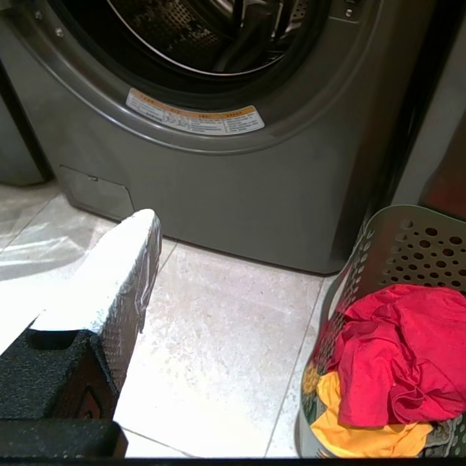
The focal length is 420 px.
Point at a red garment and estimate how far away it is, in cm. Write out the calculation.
Position in the image: (412, 360)
Opposite edges: (403, 284), (416, 421)
Apparent size = √((416 − 403)² + (421 − 284)²) = 138 px
True size ≈ 22.5 cm
Distance from the camera = focal length × true size / apparent size = 420 × 22.5 / 138 = 68.5 cm
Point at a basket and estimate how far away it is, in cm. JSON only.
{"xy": [412, 250], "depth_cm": 69.5}
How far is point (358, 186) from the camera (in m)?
0.70
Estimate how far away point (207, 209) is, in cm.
81.0
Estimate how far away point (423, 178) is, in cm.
62.2
